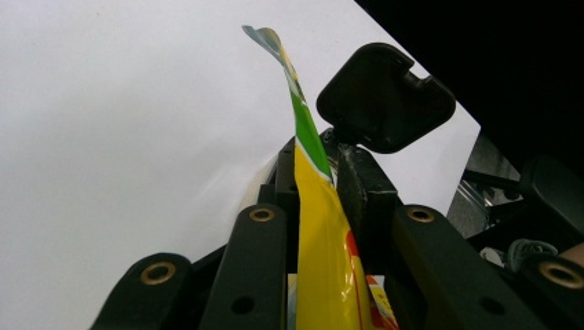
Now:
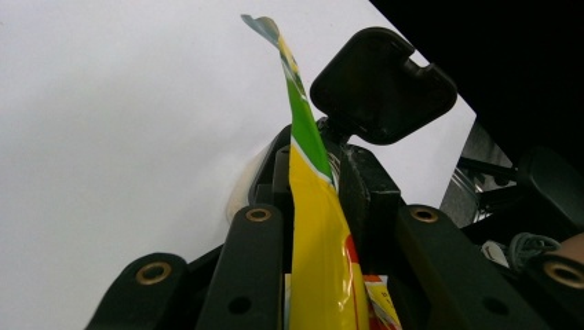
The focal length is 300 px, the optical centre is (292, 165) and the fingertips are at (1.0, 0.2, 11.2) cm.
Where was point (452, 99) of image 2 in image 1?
[451, 109]
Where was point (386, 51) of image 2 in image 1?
[387, 64]
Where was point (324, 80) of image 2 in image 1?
[329, 92]
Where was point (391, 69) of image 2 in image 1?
[393, 81]
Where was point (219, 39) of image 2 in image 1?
[230, 56]
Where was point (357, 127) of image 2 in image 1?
[362, 136]
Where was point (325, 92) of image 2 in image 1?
[331, 104]
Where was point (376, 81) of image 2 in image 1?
[379, 93]
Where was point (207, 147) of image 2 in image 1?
[218, 156]
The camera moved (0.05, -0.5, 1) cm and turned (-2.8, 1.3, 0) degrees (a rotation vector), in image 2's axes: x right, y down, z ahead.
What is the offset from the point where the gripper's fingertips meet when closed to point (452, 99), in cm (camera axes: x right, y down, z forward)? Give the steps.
Same point in image 1: (451, 109)
Lens distortion: small
Corrected for the turn = (451, 109) rotated by (2.8, -1.3, 0) degrees = (444, 94)
Disparity in x = 444 − 452 = -8 px, too small to triangulate
Depth ≈ 17.1 cm
Right of the camera = (x − centre x) × depth / focal length = (452 − 292) × 17.1 / 300 = 9.1 cm
Down from the camera = (y − centre y) × depth / focal length = (99 − 165) × 17.1 / 300 = -3.8 cm
Offset = (right, down, depth) − fingertips = (9.1, -3.8, 17.1) − (1.0, 0.2, 11.2) = (8.1, -4.0, 5.9) cm
Would the fingertips close on that exact spot? no
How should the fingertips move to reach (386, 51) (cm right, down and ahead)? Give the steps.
Same point in image 1: (387, 64)
Lens distortion: small
Corrected for the turn = (387, 64) rotated by (2.8, -1.3, 0) degrees = (381, 48)
Disparity in x = 381 − 386 = -5 px, too small to triangulate
Depth ≈ 16.3 cm
Right of the camera = (x − centre x) × depth / focal length = (386 − 292) × 16.3 / 300 = 5.1 cm
Down from the camera = (y − centre y) × depth / focal length = (51 − 165) × 16.3 / 300 = -6.2 cm
Offset = (right, down, depth) − fingertips = (5.1, -6.2, 16.3) − (1.0, 0.2, 11.2) = (4.1, -6.4, 5.1) cm
Would the fingertips close on that exact spot? no
